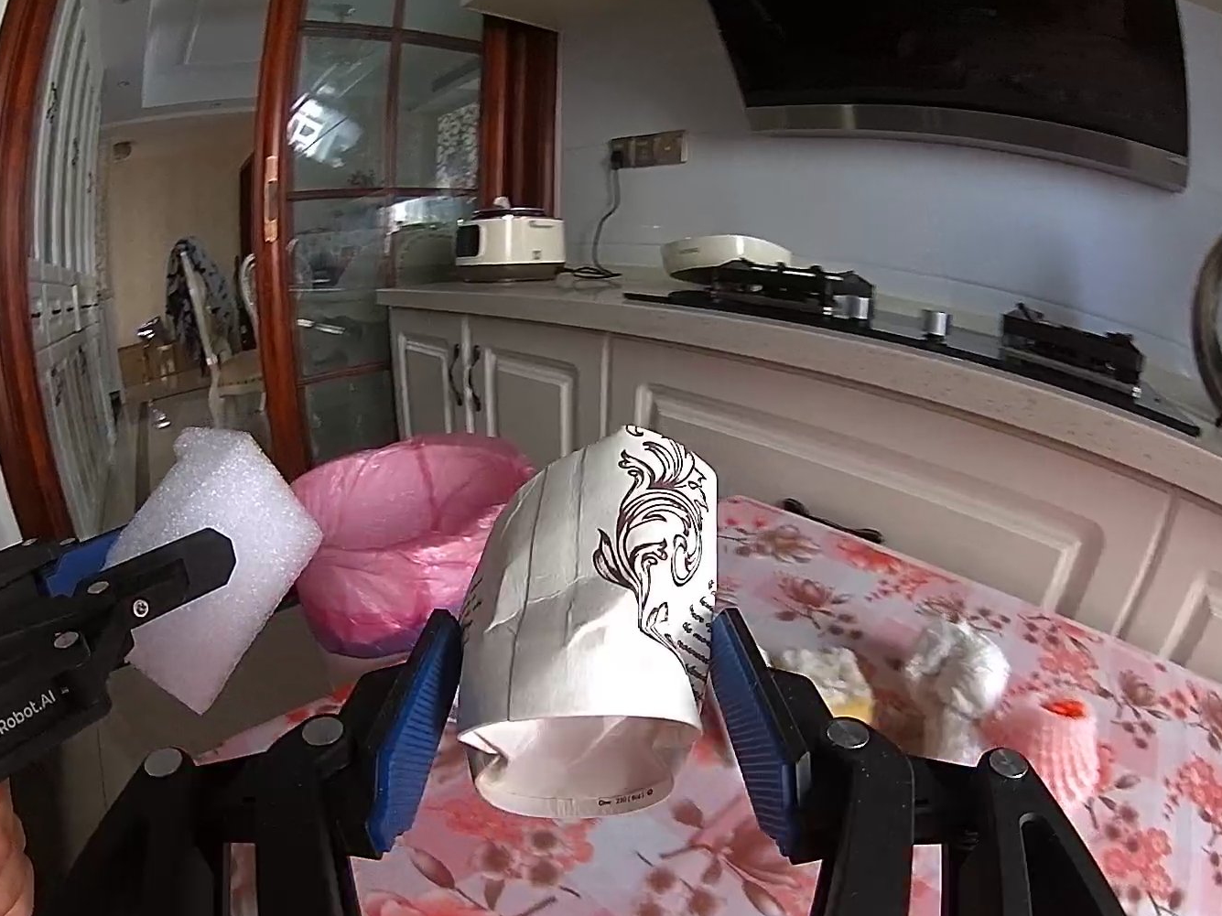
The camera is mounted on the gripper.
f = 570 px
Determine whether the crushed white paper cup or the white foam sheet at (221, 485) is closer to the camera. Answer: the crushed white paper cup
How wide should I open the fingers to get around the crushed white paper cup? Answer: around 1.9 in
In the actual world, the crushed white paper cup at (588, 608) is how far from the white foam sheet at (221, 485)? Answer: around 5.2 in
